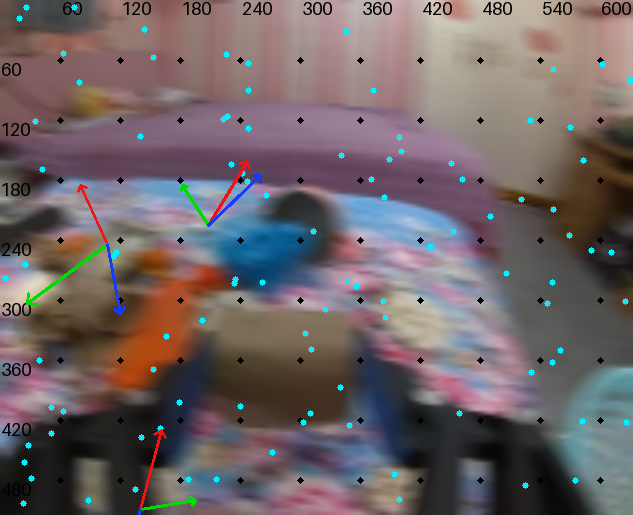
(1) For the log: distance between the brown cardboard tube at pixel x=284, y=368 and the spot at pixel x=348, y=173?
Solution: 0.93m
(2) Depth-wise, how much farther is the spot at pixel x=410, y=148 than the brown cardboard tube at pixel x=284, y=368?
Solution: 0.88m
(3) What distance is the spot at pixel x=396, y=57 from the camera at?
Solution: 2.41m
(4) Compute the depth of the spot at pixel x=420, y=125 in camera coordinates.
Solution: 1.53m
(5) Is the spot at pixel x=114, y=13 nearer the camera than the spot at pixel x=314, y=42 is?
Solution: yes
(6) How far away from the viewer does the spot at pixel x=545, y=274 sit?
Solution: 1.36m
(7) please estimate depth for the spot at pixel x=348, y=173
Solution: 0.98m
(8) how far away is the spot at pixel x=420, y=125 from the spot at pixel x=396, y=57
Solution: 1.41m
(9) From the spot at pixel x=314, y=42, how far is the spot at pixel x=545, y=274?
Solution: 2.52m
